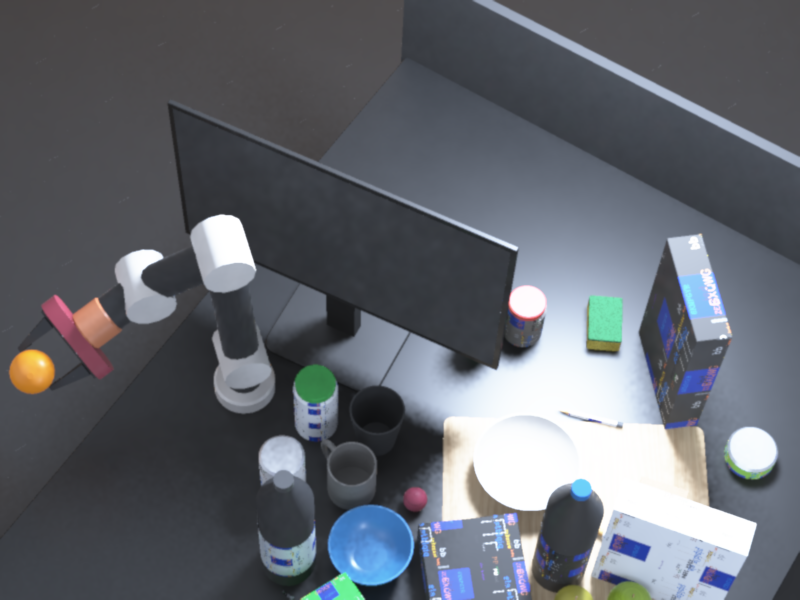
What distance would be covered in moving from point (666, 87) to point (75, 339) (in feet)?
6.63

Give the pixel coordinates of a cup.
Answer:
(377, 417)

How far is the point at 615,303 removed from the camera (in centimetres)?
296.2

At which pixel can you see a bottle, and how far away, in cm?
[286, 528], 251.1 cm

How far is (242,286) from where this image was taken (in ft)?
8.31

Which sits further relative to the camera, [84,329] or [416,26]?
[416,26]

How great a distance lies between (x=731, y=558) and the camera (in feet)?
8.20

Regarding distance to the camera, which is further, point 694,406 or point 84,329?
point 694,406

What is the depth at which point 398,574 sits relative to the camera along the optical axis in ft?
8.77

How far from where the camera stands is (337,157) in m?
3.15

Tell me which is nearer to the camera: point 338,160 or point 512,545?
point 512,545

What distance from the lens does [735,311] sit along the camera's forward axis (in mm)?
3003

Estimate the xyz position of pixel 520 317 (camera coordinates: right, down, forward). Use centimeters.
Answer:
(20.6, 3.0, 286.8)

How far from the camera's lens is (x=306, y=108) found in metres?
4.08

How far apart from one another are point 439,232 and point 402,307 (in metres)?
0.27

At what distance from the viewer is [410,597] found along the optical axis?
270.6 cm

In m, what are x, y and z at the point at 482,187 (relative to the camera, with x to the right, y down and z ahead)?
(0.153, -0.209, 3.125)

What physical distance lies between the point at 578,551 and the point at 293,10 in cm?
208.1

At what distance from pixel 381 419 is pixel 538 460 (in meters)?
0.27
